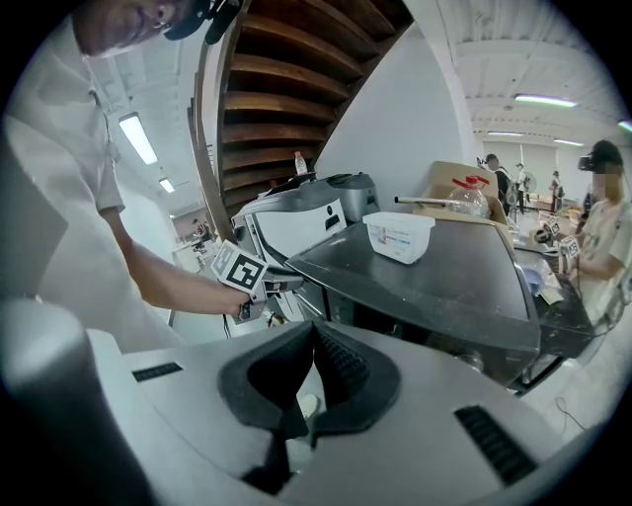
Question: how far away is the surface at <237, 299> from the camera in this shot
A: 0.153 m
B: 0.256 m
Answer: B

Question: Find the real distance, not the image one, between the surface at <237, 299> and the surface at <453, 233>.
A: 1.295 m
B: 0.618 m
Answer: B

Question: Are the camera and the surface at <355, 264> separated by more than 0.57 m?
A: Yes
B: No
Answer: B

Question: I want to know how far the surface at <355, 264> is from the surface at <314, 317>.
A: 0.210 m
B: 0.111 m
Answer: A

